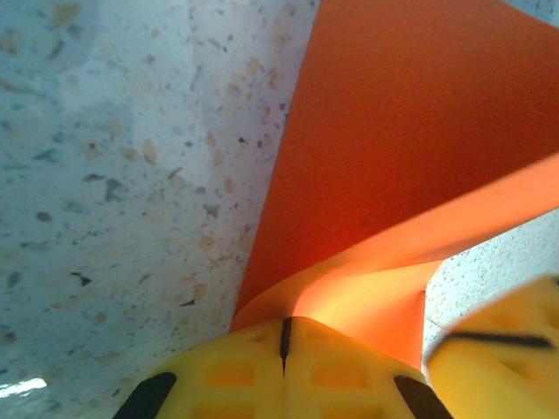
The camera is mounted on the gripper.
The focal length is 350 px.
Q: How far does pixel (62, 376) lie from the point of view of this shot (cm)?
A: 5.8 centimeters
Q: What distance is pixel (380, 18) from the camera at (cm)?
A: 6.1 centimeters
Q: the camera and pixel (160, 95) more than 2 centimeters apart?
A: Yes
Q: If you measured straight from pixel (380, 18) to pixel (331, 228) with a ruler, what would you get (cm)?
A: 4.0 centimeters
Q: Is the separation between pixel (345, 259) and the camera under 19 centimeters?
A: Yes
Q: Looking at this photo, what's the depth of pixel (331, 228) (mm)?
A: 71 millimeters
